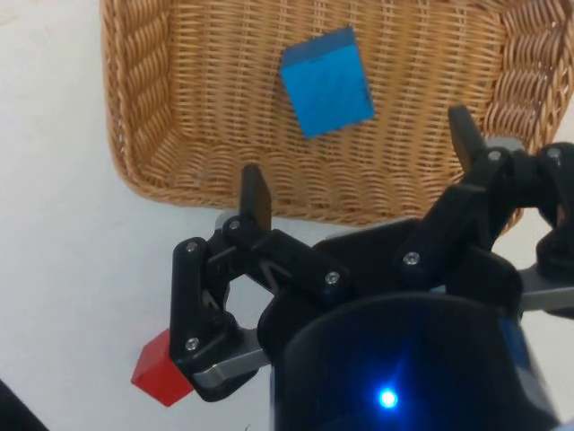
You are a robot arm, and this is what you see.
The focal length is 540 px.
- I'm curious how wide the blue cube is. Measure in cm. Just the number.
= 5.0
- Range to the blue cube, in cm? Just the number.
= 34.5
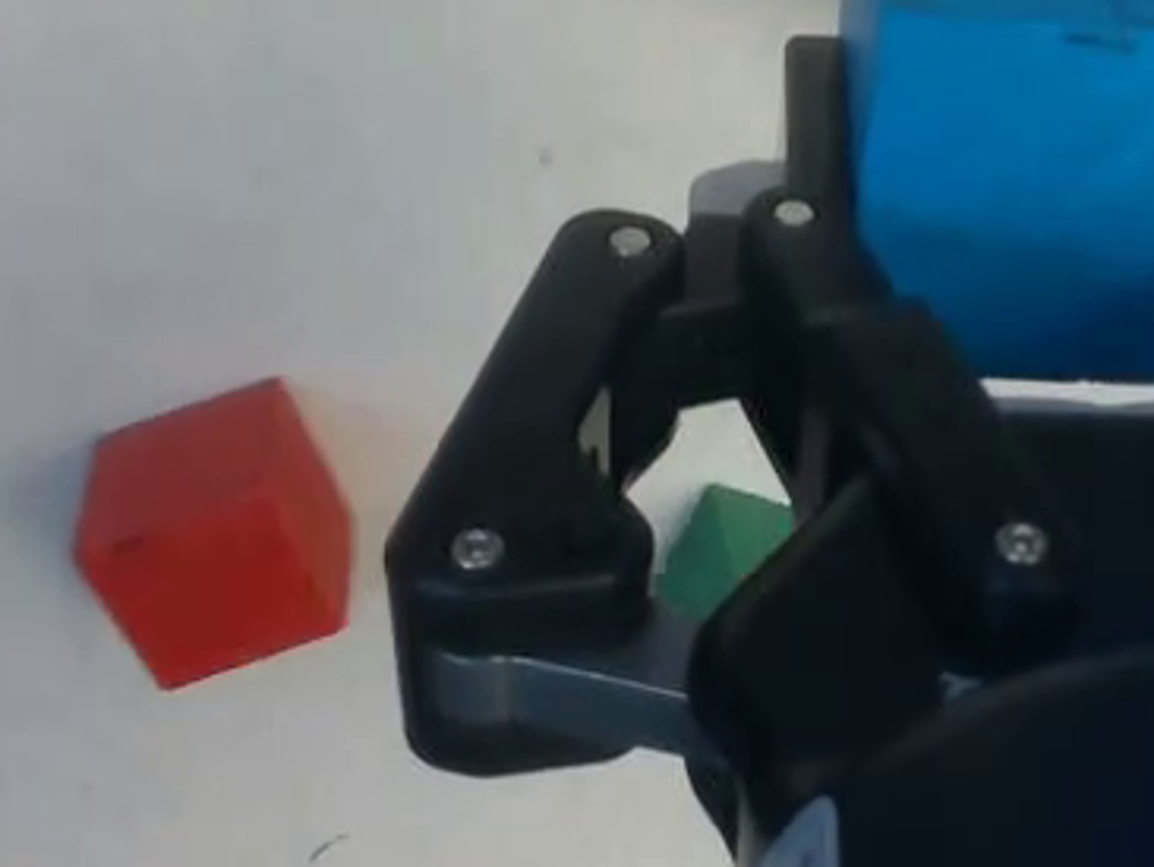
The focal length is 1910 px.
- I'm curious how wide the red cube seen at (212, 528) is. Measure in cm. Just the number.
= 6.9
- Range to the red cube seen at (212, 528), in cm? Just the number.
= 46.0
